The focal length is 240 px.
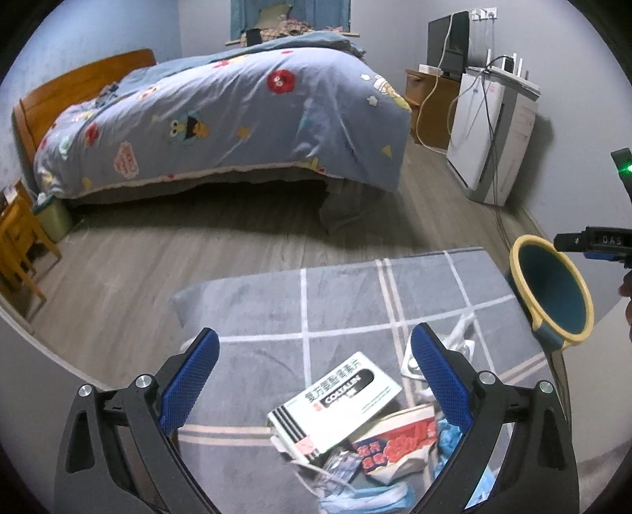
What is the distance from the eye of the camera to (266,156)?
0.63 m

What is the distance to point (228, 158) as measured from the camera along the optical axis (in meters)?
0.65

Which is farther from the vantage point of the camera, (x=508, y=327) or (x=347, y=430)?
(x=508, y=327)

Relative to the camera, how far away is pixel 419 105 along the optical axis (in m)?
1.22

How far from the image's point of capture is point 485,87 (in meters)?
0.62

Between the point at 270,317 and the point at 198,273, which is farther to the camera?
the point at 198,273

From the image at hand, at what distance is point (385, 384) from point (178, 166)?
830 mm

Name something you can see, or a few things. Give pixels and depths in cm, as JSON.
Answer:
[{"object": "red-and-white packet", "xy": [399, 439], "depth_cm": 19.1}, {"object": "white appliance", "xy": [494, 131], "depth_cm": 67.7}, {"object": "blue patterned duvet", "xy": [237, 119], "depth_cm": 57.2}, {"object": "wooden cabinet", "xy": [431, 103], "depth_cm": 115.1}, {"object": "grey rug", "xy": [356, 301], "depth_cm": 33.0}]

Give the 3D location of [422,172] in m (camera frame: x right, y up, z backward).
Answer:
(0.530, 0.445, -1.087)

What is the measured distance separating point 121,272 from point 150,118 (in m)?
0.54

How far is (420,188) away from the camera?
97.5cm

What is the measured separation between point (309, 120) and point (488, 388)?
2.106 feet

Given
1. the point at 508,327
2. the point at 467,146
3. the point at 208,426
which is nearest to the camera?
the point at 208,426

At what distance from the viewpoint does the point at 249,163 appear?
651 mm

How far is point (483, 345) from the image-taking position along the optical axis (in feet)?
0.89

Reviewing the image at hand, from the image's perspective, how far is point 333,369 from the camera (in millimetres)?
268

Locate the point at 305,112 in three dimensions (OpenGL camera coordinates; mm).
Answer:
(-28, 384, -545)

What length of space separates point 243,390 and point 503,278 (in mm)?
444
